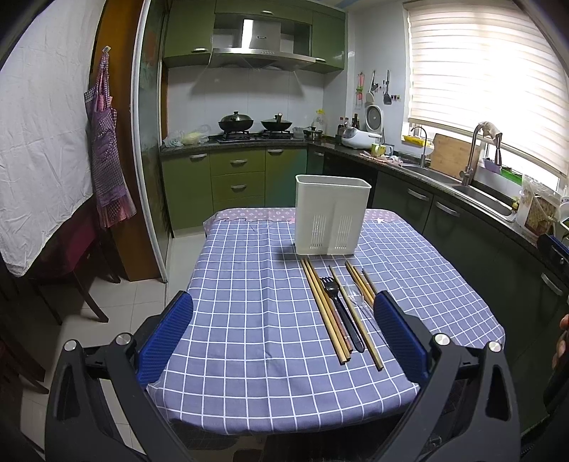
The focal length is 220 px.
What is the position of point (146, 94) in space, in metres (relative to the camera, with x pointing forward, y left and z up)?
(1.033, 0.906, 0.920)

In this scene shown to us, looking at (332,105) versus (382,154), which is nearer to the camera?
(382,154)

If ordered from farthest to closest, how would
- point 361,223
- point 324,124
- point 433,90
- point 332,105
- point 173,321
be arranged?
point 324,124
point 332,105
point 433,90
point 361,223
point 173,321

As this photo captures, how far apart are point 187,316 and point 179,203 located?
6.046ft

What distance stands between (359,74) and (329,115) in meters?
0.618

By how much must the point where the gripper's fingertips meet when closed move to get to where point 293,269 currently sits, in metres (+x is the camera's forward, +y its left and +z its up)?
(0.292, -0.022, -0.037)

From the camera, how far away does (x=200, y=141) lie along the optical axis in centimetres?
175.0

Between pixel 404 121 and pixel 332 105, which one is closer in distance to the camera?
pixel 404 121

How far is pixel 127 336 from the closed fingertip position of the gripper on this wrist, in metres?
0.091

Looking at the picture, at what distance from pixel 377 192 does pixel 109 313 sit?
1.863 m

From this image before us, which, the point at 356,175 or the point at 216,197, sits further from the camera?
the point at 216,197

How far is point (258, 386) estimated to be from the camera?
0.216 m

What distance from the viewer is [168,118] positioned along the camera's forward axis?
5.739ft

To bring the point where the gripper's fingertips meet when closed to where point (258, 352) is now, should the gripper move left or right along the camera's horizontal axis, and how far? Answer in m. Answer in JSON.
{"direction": "left", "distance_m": 0.032}

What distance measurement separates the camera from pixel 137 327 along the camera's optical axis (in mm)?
987

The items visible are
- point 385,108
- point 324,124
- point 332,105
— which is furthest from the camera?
point 324,124

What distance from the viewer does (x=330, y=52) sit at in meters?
1.611

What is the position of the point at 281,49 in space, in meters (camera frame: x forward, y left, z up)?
(1.788, 0.003, 2.018)

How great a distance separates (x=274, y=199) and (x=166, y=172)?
1.010 meters

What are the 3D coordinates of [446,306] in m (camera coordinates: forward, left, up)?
(0.317, -0.317, -0.143)

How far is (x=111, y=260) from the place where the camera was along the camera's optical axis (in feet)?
3.957

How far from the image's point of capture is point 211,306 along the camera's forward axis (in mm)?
328

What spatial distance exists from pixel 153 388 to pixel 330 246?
414 millimetres

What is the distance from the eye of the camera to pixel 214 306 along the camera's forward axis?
0.329 m

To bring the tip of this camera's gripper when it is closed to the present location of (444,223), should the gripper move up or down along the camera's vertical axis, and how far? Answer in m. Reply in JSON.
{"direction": "up", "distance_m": 0.078}

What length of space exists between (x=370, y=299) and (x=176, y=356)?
0.321 m

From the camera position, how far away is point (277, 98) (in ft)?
6.785
